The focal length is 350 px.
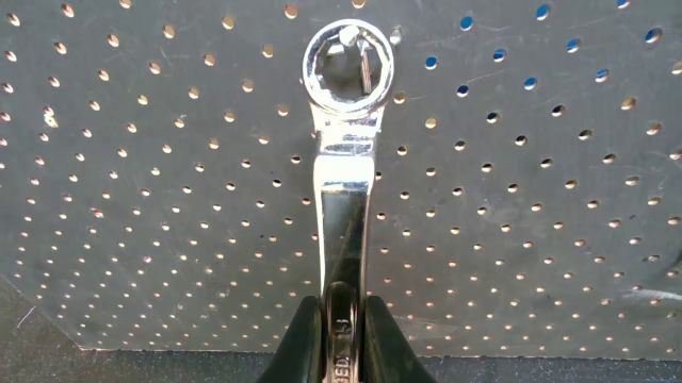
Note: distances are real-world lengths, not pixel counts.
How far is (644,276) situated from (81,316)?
15.66 inches

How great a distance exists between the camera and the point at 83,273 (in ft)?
0.811

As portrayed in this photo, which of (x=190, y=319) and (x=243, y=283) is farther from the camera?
(x=190, y=319)

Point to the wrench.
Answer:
(343, 182)

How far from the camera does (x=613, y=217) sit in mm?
170

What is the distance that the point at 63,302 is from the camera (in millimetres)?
274

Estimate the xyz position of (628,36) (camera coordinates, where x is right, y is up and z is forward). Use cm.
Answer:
(10.6, 5.6, 12.4)

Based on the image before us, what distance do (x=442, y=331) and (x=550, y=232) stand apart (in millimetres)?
106

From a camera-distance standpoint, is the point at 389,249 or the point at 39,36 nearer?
the point at 39,36

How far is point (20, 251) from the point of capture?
9.38 inches

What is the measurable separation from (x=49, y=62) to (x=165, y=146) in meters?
0.059

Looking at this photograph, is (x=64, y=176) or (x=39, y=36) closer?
(x=39, y=36)

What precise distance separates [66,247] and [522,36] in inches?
11.32

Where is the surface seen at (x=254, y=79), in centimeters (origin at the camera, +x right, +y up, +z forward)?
(-3.4, 4.9, 14.9)

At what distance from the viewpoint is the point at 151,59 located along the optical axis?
5.82 inches

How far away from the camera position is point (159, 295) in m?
0.253

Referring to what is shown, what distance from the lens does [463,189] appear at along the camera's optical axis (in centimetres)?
17.0

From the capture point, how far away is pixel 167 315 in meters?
0.269
